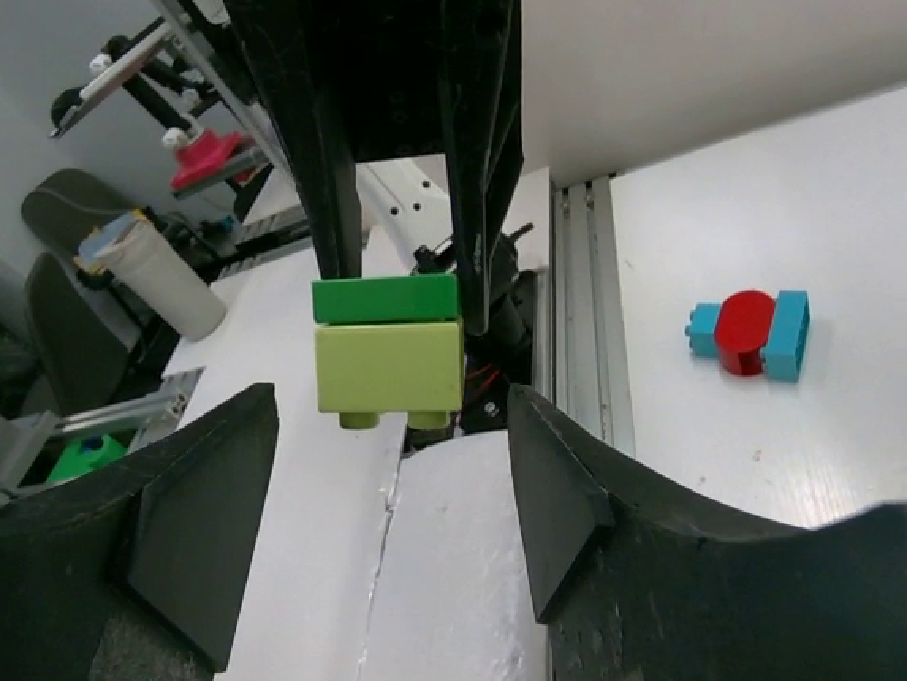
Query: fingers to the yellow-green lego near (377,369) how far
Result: Roughly 0.018 meters.
